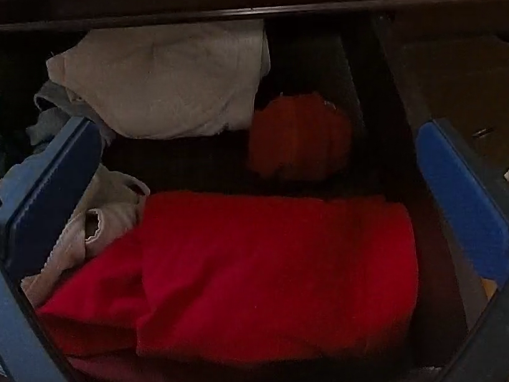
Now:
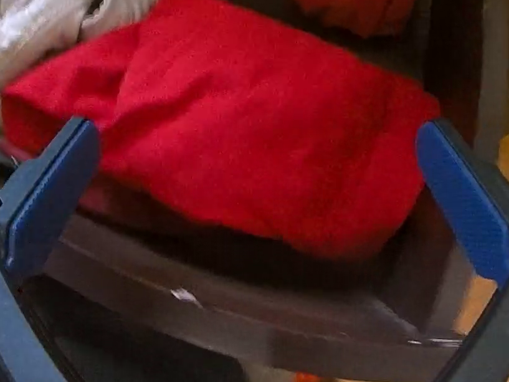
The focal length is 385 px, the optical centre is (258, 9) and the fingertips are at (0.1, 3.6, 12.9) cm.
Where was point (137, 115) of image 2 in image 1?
[170, 303]
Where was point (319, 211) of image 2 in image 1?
[344, 321]
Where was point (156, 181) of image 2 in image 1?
[203, 347]
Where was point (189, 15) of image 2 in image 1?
[173, 212]
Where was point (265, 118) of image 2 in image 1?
[272, 269]
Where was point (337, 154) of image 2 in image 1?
[339, 276]
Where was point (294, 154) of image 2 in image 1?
[305, 288]
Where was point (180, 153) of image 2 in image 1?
[215, 319]
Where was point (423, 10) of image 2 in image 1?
[361, 138]
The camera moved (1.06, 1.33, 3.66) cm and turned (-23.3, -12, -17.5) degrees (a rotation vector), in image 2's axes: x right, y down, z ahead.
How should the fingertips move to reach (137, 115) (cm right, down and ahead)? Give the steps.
Match in image 1: (170, 303)
Lens distortion: too large to triangulate
Estimated depth ~ 13.3 cm
Right of the camera ~ -4.4 cm
Down from the camera ~ 3.9 cm
Offset = (right, down, depth) - fingertips = (-4.4, 3.9, 13.3) - (0.1, 3.6, 12.9) = (-4.5, 0.3, 0.4) cm
Would the fingertips close on that exact spot? maybe
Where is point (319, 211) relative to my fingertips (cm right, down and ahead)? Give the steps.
Match in image 1: (344, 321)
Lens distortion: too large to triangulate
Estimated depth ~ 13.2 cm
Right of the camera ~ 2.4 cm
Down from the camera ~ 7.8 cm
Offset = (right, down, depth) - fingertips = (2.4, 7.8, 13.2) - (0.1, 3.6, 12.9) = (2.3, 4.2, 0.3) cm
Would the fingertips close on that exact spot? no
